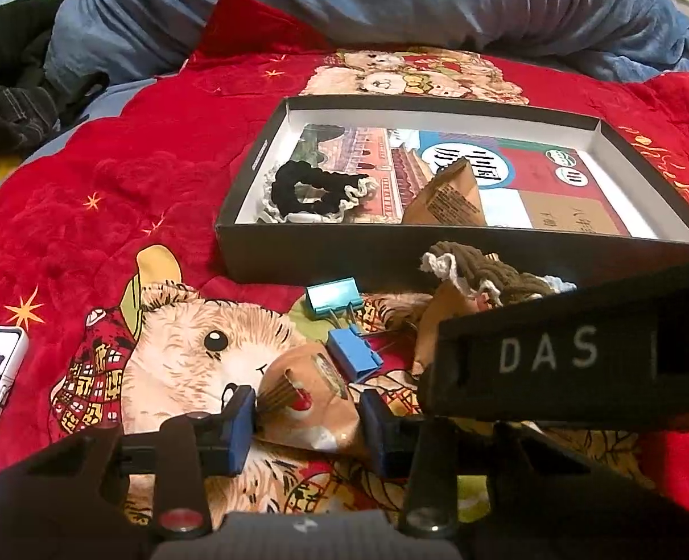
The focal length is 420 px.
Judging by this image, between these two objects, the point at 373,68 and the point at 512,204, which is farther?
the point at 373,68

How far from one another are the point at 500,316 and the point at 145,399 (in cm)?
15.3

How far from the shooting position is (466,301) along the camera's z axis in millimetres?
161

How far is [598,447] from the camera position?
0.151m

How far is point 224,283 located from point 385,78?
41.2 centimetres

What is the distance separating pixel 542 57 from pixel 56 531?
915 mm

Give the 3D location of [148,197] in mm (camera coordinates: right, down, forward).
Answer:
(-145, -64, 290)

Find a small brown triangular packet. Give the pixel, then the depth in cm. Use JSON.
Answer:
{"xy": [306, 406], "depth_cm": 13.2}

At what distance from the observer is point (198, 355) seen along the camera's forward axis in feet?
0.641

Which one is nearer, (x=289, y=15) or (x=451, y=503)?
(x=451, y=503)

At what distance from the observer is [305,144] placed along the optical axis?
1.167ft

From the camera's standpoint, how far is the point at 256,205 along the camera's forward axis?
10.72 inches

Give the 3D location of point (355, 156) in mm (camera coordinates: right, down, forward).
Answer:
(10, -103, 342)

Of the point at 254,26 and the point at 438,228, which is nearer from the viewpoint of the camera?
the point at 438,228

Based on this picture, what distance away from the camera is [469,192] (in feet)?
0.757

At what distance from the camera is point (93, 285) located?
0.721ft

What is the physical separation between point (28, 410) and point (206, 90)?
455mm

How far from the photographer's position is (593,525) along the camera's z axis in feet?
0.170
